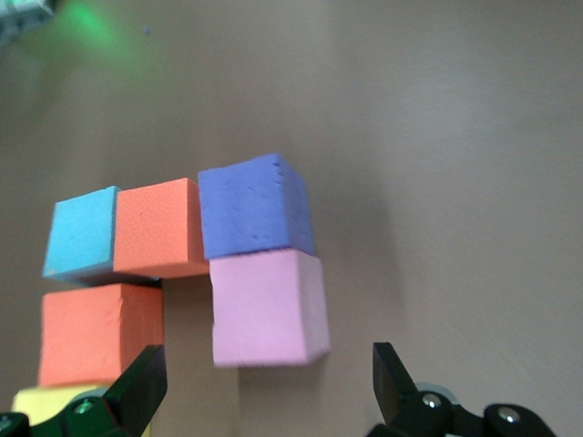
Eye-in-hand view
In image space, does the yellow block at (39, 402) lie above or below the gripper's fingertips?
Below.
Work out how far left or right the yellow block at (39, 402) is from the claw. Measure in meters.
0.153 meters to the left.
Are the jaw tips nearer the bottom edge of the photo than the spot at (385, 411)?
No.
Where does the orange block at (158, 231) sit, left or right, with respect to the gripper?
Left.
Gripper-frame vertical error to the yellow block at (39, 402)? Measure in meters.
0.066 meters down.
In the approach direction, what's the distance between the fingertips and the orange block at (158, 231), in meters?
0.084 meters.
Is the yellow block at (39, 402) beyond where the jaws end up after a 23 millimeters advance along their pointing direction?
Yes.
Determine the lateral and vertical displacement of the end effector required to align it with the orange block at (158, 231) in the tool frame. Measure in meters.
0.081 meters to the left and 0.042 meters up.
